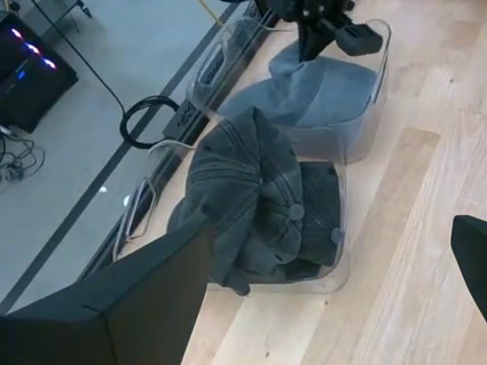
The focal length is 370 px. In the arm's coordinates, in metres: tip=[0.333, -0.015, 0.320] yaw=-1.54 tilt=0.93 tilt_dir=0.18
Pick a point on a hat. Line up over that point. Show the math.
Hat: at (307, 96)
Spot straight below the gripper: (370, 350)
Error right in the picture ≈ -0.048 m
Error up in the picture ≈ 0.307 m
Picture right, in the arm's axes = (cos(yaw), sin(yaw)) = (cos(-1.54), sin(-1.54)) = (0.031, -1.000)
Picture up, in the arm's axes = (-sin(yaw), cos(yaw)) = (1.000, 0.031)
Move = error right × picture right + error up × picture up = -0.048 × (0.031, -1.000) + 0.307 × (1.000, 0.031) = (0.306, 0.058) m
New position = tip + move = (0.333, -0.015) + (0.306, 0.058) = (0.639, 0.043) m
Distance to move = √(0.306² + 0.058²) = 0.311 m
Lined up to begin with (within 0.02 m)? 0.311 ≥ 0.02, so no
